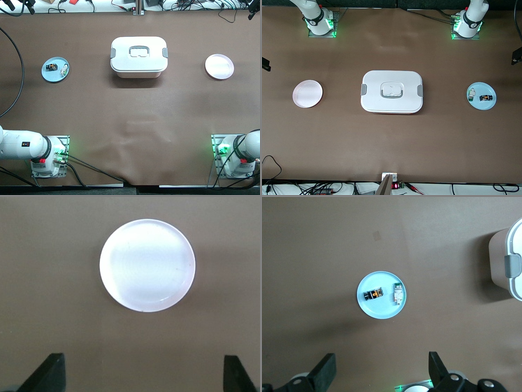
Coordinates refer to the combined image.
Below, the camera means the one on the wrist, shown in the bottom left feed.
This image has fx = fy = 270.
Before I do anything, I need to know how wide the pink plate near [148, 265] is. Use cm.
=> 18.7cm
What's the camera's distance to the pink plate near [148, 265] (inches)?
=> 21.3in
